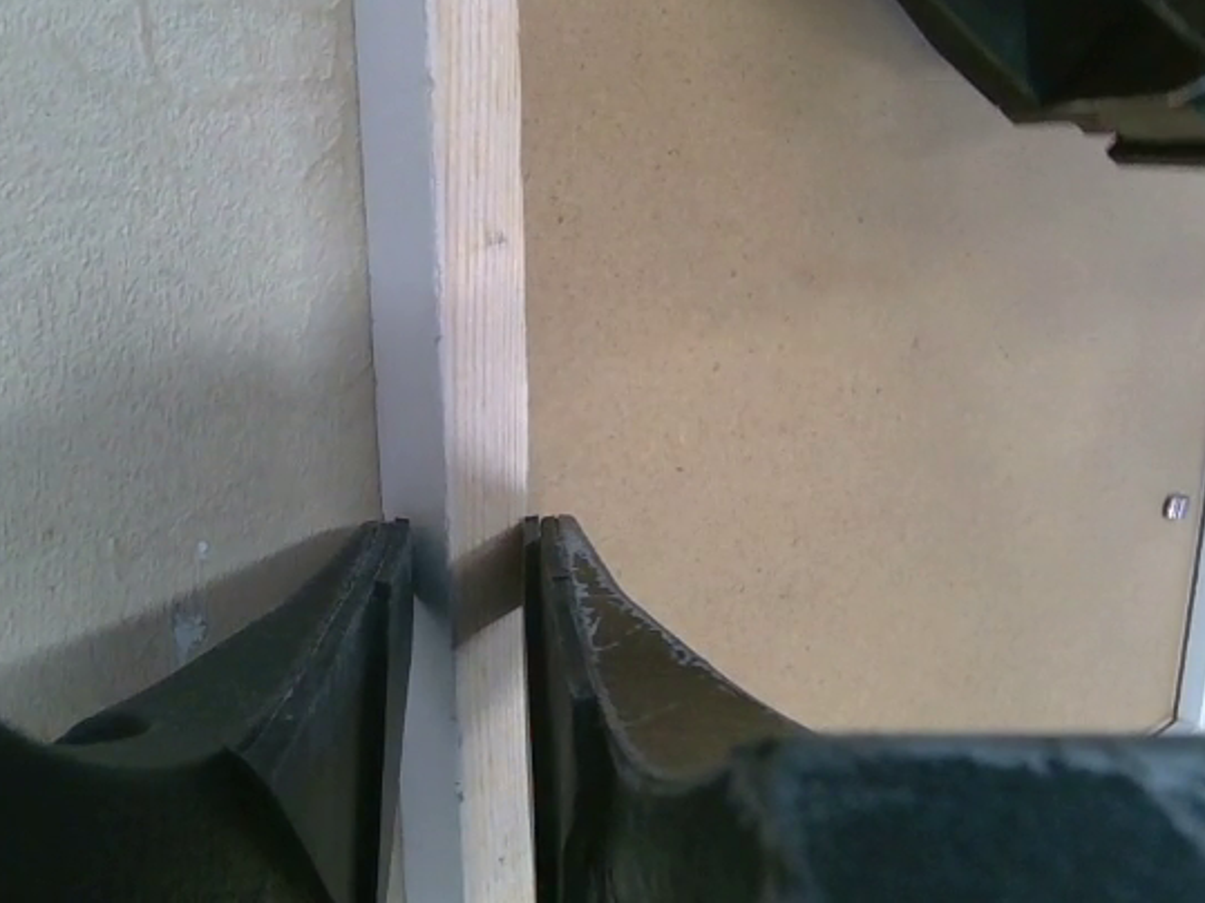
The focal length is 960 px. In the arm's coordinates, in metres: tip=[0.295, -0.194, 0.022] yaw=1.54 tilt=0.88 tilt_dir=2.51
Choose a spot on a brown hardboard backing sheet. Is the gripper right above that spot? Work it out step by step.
Brown hardboard backing sheet: pixel (879, 311)
Spot straight below the gripper: (470, 538)
Gap right in the image ≈ 0.118 m
Gap up in the image ≈ 0.031 m
Image right, in the arm's axes = (cos(yaw), sin(yaw)) = (cos(1.54), sin(1.54)) = (0.031, 1.000)
Image up, in the arm's axes = (-sin(yaw), cos(yaw)) = (-1.000, 0.031)
Move = gap right × image right + gap up × image up = 0.118 × (0.031, 1.000) + 0.031 × (-1.000, 0.031) = (-0.027, 0.119) m
Goal = tip + move = (0.295, -0.194) + (-0.027, 0.119) = (0.268, -0.075) m
Length of the move = √((-0.027)² + 0.119²) = 0.122 m
Lined up (within 0.02 m)? 0.122 ≥ 0.02, so no
